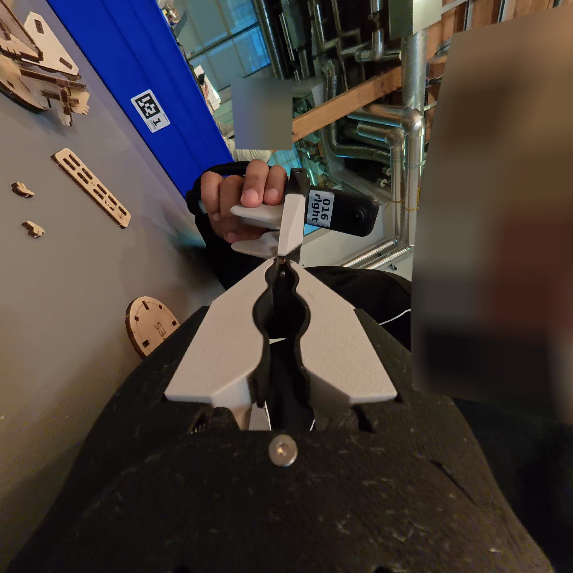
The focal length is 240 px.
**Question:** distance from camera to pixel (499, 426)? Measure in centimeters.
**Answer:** About 25.0cm.

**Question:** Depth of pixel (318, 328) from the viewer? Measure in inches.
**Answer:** Somewhere near 3.4in.

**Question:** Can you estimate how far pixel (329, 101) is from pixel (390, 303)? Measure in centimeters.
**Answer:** Best guess: 300.3cm.

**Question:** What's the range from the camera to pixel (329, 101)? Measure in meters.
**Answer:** I'd say 2.578m.

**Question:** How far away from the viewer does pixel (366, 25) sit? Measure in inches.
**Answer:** Close to 116.3in.

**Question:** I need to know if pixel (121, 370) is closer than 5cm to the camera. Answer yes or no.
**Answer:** No.

